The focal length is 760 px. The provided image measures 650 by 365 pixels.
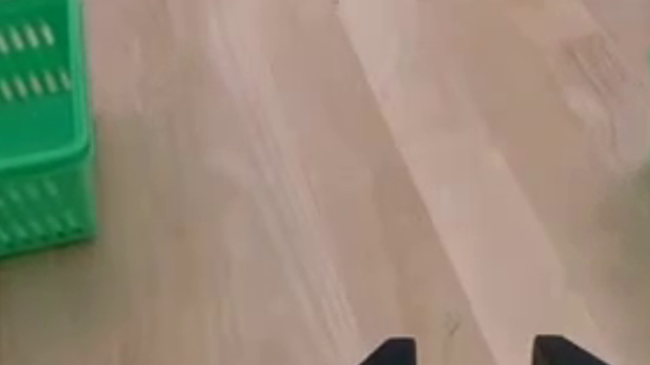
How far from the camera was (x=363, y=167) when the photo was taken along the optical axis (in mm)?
355

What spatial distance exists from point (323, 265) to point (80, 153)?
10.4cm

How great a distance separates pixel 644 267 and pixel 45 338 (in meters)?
0.244

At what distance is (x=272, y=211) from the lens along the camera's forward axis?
340 mm

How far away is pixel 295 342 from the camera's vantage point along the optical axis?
0.294 meters

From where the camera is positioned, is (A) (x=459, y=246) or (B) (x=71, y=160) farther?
(A) (x=459, y=246)

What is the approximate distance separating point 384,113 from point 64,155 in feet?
0.514

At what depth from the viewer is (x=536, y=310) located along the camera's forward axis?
29.6 centimetres

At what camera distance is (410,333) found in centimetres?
29.2

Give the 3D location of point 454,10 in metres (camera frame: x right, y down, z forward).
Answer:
(0.075, -0.097, 0.433)

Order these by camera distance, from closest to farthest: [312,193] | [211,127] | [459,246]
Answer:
[459,246] < [312,193] < [211,127]

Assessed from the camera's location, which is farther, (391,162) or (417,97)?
(417,97)

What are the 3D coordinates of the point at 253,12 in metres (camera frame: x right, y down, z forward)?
(-0.039, -0.095, 0.440)

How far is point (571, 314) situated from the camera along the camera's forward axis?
29.3 centimetres

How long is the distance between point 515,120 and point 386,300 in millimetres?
123

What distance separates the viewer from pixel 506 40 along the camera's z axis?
0.413 m

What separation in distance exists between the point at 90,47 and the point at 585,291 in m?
0.289

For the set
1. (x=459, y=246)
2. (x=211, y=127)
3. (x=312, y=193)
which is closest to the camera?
(x=459, y=246)

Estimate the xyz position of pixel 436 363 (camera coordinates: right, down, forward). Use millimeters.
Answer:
(43, 69, 283)

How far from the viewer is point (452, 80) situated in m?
0.393

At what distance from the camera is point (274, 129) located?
376 millimetres

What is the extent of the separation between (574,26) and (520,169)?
0.385ft

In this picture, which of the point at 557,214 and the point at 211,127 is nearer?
the point at 557,214
